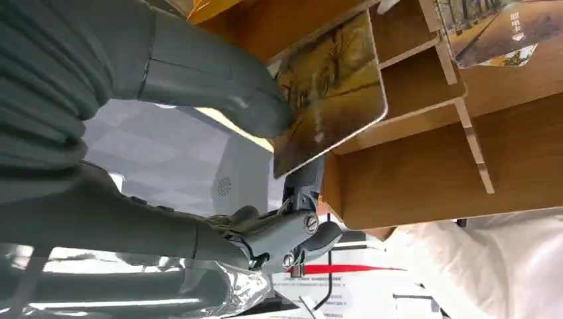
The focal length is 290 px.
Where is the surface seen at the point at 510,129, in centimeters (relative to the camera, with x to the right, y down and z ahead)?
(13.6, -1.9, 17.0)

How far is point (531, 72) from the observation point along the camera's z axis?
156 millimetres

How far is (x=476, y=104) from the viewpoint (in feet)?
0.584

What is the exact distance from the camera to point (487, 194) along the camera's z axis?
0.166 meters

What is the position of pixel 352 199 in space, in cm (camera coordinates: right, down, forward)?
(5.4, 2.9, 22.1)

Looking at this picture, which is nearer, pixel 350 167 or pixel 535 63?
pixel 535 63

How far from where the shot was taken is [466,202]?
0.561ft

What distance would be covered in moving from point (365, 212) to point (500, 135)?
0.097 meters

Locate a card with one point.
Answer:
(330,89)

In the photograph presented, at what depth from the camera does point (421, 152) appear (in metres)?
0.199

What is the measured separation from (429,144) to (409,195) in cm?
3.8

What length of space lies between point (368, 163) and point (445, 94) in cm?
10.1

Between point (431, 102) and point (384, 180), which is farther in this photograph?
point (384, 180)

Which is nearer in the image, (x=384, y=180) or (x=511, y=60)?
(x=511, y=60)

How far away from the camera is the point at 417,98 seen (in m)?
0.136

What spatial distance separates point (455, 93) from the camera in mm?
125

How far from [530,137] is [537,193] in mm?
33

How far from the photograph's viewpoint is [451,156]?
0.609 feet
